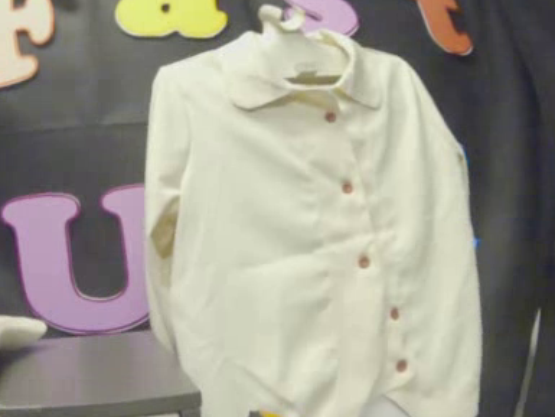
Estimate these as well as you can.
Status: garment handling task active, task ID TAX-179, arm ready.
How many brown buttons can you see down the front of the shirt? Five
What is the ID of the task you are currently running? TAX-179
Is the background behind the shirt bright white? No, it's black
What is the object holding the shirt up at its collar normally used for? Hanging up clothes
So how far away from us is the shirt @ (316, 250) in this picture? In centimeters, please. 51.8
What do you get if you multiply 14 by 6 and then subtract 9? Multiplying 14 by 6 gives 84, and subtracting 9 leaves 75.
